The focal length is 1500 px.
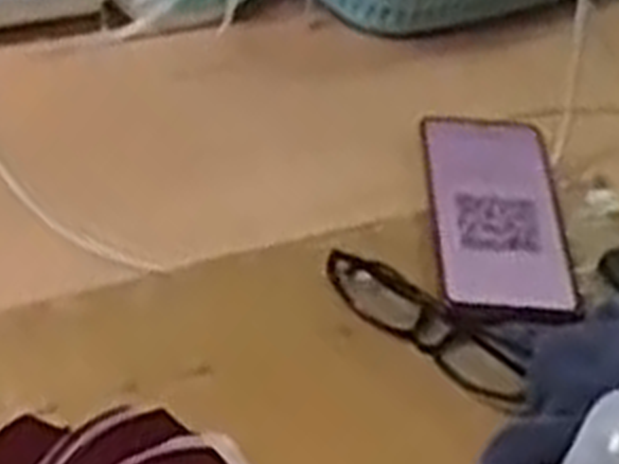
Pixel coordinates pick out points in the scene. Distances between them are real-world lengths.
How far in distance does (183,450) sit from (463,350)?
0.613 ft

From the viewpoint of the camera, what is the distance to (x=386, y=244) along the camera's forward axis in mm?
870

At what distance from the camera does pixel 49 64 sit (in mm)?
1009

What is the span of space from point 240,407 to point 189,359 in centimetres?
3.6

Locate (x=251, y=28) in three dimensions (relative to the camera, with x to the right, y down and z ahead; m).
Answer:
(-0.040, -0.141, 1.033)

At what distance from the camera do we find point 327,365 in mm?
816

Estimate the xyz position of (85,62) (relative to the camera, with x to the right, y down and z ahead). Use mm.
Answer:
(-154, -117, 1021)

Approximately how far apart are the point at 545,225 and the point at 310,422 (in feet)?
0.675

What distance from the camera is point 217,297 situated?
2.674 feet

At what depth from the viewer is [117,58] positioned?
102.6 cm

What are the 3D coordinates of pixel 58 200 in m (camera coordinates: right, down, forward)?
(-0.182, -0.023, 1.077)

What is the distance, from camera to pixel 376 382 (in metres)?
0.818

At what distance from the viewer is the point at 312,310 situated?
82.9 centimetres

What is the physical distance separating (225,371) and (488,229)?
19.7cm

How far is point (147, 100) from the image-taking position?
1051 mm

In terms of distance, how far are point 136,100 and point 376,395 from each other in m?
0.336

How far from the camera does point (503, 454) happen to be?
0.750 meters
